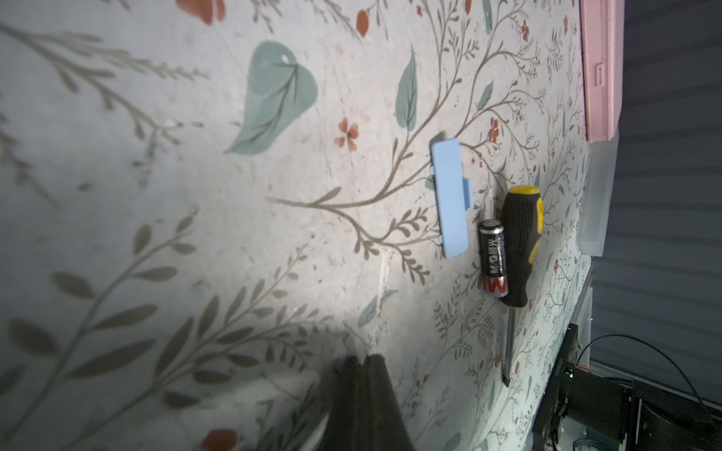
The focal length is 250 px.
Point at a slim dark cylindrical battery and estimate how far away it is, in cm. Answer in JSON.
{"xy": [493, 260], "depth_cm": 15.7}
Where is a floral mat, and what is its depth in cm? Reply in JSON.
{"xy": [195, 156], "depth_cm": 5.8}
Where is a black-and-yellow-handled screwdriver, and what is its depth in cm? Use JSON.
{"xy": [521, 249], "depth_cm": 16.3}
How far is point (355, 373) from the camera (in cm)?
8.3
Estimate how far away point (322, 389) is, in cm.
8.7
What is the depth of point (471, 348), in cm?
16.4
